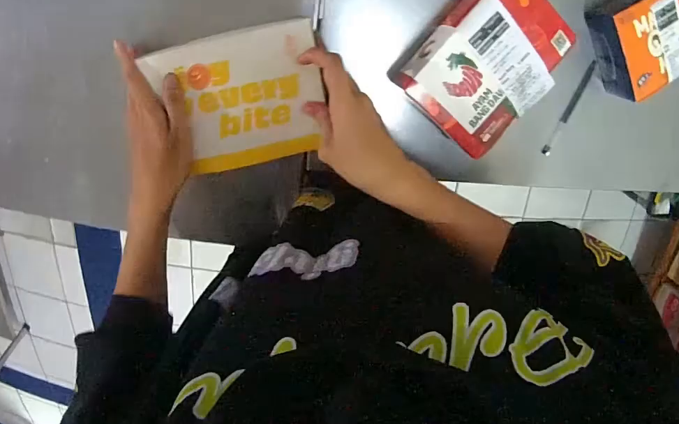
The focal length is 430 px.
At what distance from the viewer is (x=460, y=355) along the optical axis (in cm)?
22.6

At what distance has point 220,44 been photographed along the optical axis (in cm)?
35.6

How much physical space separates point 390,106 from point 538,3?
195 mm

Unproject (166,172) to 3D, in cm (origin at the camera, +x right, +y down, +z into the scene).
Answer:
(-15.2, -3.2, 35.8)

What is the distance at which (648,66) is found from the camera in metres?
0.391

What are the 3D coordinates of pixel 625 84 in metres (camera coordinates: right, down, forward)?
(0.346, -0.136, 0.415)

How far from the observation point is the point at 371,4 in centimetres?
40.8

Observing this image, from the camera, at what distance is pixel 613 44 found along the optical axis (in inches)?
15.79

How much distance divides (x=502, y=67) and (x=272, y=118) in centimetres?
22.8

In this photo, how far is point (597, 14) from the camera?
408 mm

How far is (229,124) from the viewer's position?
1.244ft

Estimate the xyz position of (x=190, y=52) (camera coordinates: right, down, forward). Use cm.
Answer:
(-13.6, -14.2, 35.6)

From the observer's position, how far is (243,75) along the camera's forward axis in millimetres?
366

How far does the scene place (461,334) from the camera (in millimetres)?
234
